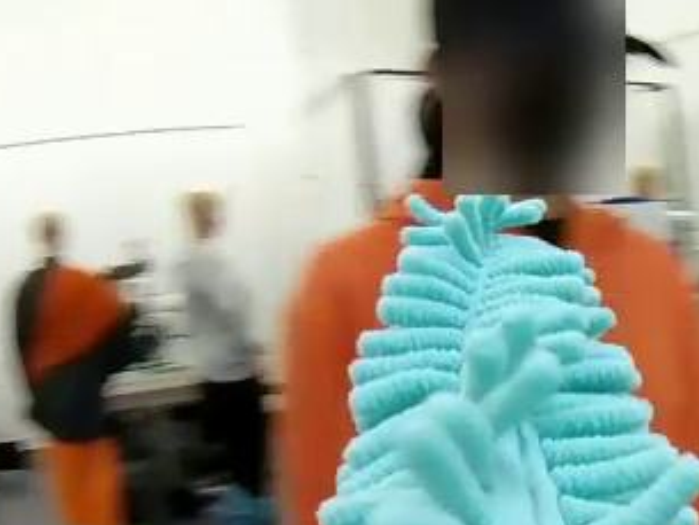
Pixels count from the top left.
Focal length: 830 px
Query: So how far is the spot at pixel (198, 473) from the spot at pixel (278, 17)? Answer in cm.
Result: 309.4cm
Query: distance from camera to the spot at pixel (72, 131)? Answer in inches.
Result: 211.1in
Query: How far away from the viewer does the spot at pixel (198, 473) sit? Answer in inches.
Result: 178.5in
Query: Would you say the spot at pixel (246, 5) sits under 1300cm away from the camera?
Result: yes
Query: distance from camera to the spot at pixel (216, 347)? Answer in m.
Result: 3.152m
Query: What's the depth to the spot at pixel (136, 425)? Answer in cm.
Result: 430.9cm
